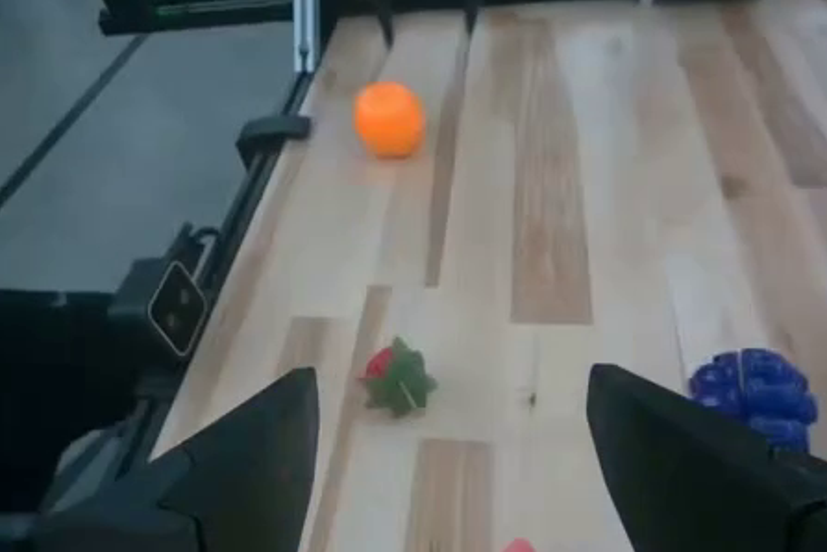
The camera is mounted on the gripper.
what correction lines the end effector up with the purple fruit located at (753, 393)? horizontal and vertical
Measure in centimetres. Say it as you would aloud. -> Right: fourteen centimetres, down: seven centimetres.
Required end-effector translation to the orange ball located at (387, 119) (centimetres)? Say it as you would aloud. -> Left: two centimetres, up: two centimetres, forward: thirty-six centimetres.
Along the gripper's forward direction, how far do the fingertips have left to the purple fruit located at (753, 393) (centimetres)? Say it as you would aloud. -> Twelve centimetres.
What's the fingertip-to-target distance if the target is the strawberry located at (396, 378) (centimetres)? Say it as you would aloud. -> Nineteen centimetres.
